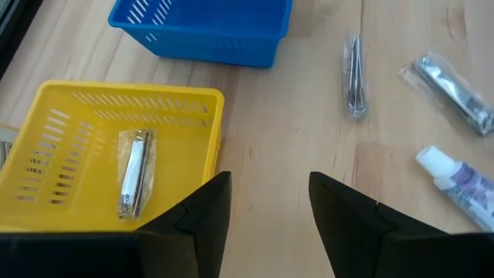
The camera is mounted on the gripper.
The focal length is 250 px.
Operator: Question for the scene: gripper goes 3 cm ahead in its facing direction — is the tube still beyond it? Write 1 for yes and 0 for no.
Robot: 1
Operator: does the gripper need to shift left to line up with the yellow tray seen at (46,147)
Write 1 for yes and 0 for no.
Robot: 1
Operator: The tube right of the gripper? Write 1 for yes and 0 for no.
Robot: 1
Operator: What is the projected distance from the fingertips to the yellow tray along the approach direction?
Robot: Estimated 8.9 cm.
